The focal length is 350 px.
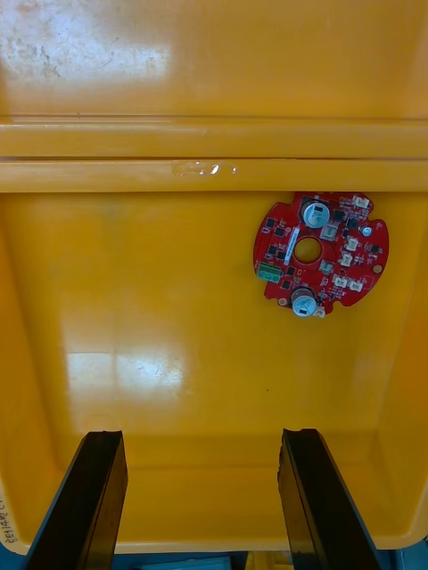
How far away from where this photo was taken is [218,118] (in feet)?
0.71

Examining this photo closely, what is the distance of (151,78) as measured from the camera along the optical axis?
209 millimetres

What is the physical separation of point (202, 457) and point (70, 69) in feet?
1.08

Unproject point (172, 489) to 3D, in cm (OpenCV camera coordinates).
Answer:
(-3.0, 19.5, 31.7)

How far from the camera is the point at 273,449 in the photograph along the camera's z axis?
1.074 feet

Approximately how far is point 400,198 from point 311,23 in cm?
12.4

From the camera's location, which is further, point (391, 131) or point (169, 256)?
point (169, 256)

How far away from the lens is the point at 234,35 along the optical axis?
202 millimetres

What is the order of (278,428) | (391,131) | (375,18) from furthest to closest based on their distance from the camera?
(278,428) → (375,18) → (391,131)

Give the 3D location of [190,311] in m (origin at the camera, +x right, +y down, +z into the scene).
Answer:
(-0.012, 0.027, 0.269)

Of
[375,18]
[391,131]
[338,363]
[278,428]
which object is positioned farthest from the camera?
[278,428]

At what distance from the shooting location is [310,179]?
0.17 m

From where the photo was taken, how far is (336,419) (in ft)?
1.03

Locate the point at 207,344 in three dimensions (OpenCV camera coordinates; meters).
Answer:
(0.001, 0.054, 0.281)

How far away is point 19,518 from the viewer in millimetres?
278

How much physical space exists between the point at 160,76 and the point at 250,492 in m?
0.34

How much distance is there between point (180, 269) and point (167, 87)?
11.9 cm

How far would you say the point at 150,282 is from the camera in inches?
10.24

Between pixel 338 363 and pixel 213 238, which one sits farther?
pixel 338 363

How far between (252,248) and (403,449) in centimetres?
20.9

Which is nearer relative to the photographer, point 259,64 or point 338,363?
point 259,64

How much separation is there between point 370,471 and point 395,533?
52mm

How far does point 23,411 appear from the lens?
27.7cm
